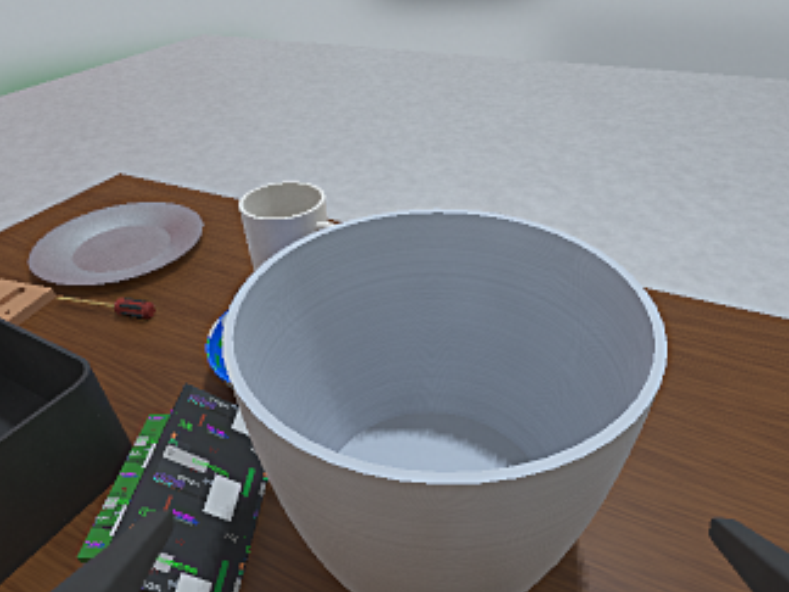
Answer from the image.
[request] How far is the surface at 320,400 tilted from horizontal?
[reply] 79 deg
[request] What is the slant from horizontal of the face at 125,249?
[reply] 0 deg
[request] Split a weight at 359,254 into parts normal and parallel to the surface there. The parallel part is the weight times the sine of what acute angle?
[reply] 89 deg
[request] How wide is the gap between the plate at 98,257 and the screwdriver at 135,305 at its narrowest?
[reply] 15 mm
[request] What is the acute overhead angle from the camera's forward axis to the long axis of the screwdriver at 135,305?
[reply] 74 deg
